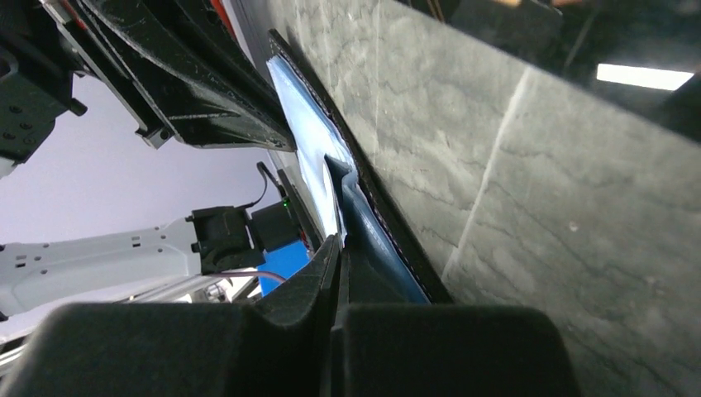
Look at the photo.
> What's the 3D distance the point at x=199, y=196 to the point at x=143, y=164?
4.8 in
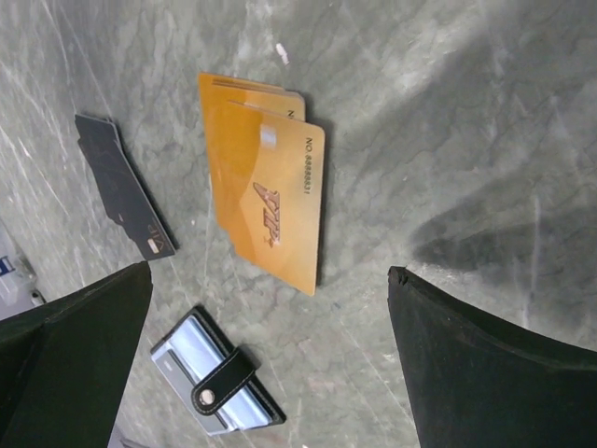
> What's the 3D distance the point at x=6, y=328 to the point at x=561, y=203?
5.6 in
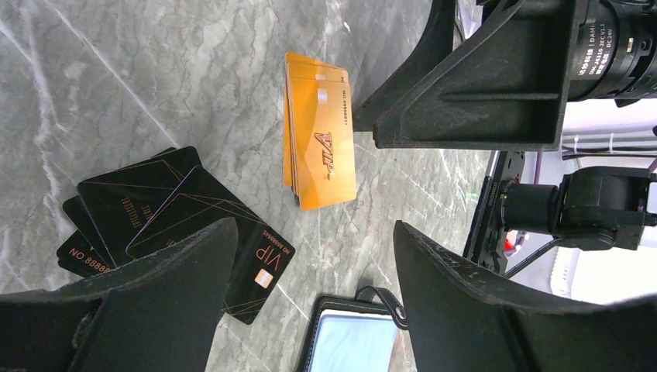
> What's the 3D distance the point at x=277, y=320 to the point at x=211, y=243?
4.8 in
